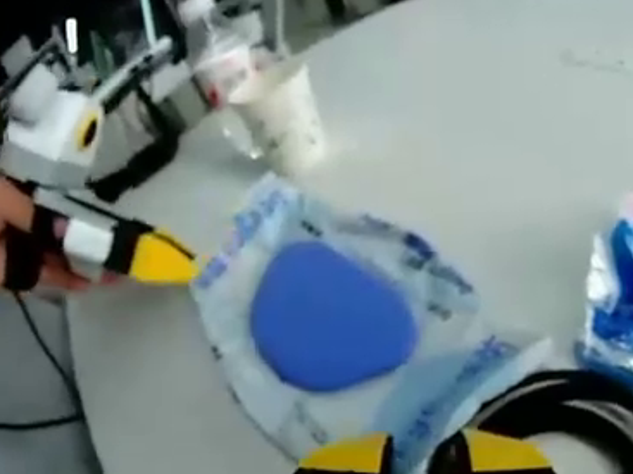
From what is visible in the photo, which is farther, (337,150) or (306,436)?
(337,150)

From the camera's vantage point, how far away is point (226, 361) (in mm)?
200

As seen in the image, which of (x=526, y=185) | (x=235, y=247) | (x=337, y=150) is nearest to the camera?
(x=526, y=185)

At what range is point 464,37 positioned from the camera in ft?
1.341

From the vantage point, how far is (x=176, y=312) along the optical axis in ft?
0.849

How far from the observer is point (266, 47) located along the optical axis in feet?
5.294

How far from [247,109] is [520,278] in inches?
8.69

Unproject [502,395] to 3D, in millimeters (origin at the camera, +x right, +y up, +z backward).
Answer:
(72, -63, -122)

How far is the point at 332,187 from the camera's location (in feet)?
0.903

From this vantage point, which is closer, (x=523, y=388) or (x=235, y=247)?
(x=523, y=388)

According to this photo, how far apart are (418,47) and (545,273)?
387 mm

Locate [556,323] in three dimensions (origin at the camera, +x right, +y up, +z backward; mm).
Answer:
(107, -39, -137)

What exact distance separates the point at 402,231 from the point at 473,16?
48.8 cm

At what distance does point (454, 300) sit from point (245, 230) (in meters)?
0.148

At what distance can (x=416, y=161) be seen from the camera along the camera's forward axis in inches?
10.09

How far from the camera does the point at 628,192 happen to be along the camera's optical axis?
0.529 ft

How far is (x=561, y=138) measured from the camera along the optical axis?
214 millimetres

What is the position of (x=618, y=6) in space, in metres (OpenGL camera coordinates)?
(0.487, 0.444, -0.387)

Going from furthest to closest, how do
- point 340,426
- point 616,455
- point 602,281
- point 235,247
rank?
point 235,247 > point 340,426 > point 602,281 > point 616,455

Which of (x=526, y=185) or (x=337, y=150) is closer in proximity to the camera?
(x=526, y=185)

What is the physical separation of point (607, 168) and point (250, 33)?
193.5cm

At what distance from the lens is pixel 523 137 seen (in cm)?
23.1

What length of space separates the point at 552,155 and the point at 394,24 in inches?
18.50
